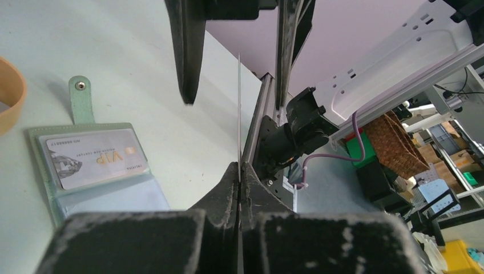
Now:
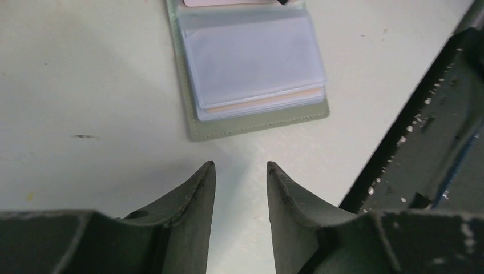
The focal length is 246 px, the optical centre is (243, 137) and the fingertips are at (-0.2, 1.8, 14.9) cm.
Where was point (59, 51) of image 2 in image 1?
out of view
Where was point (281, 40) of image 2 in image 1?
[139, 197]
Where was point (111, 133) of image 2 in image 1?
out of view
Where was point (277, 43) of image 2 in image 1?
[136, 199]
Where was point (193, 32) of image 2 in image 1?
[72, 207]
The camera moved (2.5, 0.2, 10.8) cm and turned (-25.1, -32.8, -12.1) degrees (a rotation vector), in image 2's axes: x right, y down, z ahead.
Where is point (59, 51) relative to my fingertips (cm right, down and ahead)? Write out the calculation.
Match in image 1: out of view, so can't triangulate
Depth: about 14.7 cm
Right of the camera: about -11.2 cm
Down from the camera: about -5.2 cm
From the fingertips = (right, down, depth) - fingertips = (-11.2, -5.2, 14.7) - (-0.2, 1.8, 14.9) = (-11.0, -7.0, -0.2) cm
Is that point where the fingertips would close? no
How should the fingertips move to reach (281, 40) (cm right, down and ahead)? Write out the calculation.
Match in image 1: (139, 197)
Lens distortion: small
Corrected for the turn = (139, 197) rotated by (25.1, 32.8, 12.1) degrees = (289, 78)
Disparity in y = 78 - 40 = 38 px
Pixels from centre = 78 - 137 = -59 px
Depth = (focal length * move down - pixels from centre * move ahead) / disparity = (246 * 0.2 - (-59) * 10.8) / 38 = (49.2 - (-637.2)) / 38 = 686.4 / 38 = 18.1 cm
Right of the camera = (x - centre x) * depth / focal length = (281 - 243) * 18.1 / 246 = 2.8 cm
Down from the camera = (y - centre y) * depth / focal length = (40 - 137) * 18.1 / 246 = -7.1 cm
From the fingertips = (right, down, depth) - fingertips = (2.8, -7.1, 18.1) - (-0.2, 1.8, 14.9) = (3.0, -8.9, 3.2) cm
Is that point where the fingertips would close? no
